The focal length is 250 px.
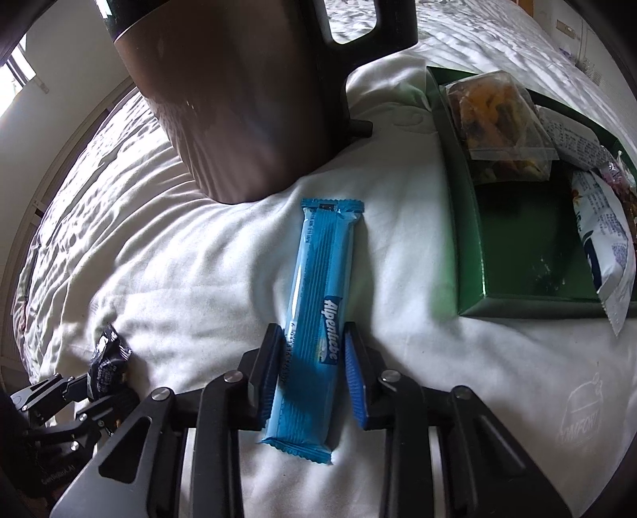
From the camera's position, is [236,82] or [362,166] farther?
[362,166]

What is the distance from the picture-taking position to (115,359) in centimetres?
12.2

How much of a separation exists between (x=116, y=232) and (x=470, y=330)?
0.892ft

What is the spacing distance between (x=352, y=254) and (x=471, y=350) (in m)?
0.076

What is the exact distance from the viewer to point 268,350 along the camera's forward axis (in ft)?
0.305

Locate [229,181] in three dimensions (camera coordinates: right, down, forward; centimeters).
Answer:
(-6.0, -6.3, 16.8)

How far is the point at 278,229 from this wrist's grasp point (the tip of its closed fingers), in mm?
61

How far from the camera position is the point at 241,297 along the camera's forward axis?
12.6cm

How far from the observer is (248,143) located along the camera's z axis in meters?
0.139

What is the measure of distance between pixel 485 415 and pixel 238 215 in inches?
6.50

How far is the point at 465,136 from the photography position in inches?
4.03

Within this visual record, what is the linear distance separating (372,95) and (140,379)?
11.48 inches

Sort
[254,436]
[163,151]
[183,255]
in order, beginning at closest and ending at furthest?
[254,436], [183,255], [163,151]

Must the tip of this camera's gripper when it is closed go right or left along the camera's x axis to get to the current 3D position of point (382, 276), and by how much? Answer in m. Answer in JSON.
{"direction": "right", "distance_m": 0.034}

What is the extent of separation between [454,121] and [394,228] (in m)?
0.080

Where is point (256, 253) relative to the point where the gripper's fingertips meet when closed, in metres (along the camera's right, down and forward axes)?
(-0.031, -0.044, 0.005)

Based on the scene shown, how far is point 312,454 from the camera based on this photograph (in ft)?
0.284

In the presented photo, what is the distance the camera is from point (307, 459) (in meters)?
0.086

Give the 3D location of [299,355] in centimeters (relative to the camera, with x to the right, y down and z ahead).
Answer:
(-0.5, 3.8, 10.1)

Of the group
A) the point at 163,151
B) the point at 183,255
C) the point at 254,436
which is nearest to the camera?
the point at 254,436

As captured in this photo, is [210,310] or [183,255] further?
[183,255]

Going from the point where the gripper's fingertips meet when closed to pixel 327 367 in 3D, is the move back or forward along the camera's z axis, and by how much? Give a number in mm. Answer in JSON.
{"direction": "back", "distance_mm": 31}

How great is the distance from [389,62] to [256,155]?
0.627ft

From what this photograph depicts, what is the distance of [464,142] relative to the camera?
10.5cm

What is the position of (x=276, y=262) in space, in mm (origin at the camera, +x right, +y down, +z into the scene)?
(-18, -2, 129)

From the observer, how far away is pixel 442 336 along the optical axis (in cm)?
9.4
